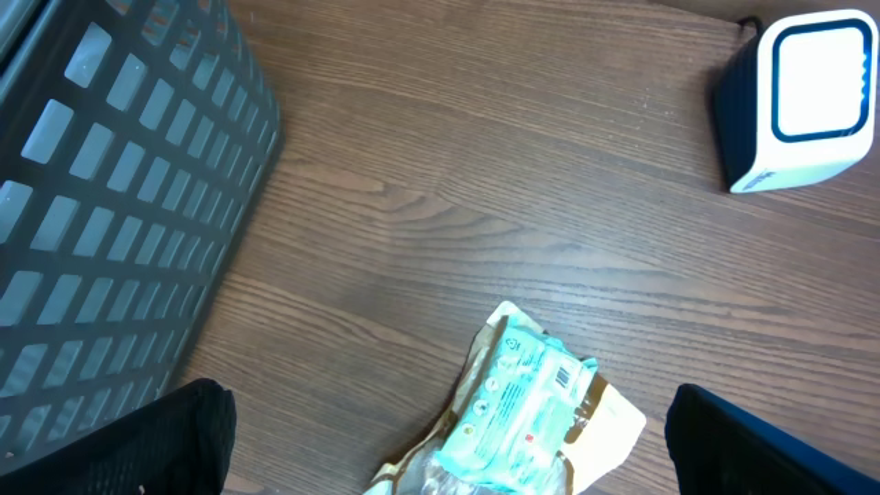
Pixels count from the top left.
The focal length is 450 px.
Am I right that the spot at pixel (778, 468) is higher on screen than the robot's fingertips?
nope
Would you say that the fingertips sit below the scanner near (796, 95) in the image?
yep
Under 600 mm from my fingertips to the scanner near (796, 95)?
yep
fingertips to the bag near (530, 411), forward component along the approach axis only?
approximately 178 mm
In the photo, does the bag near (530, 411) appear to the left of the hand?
nope
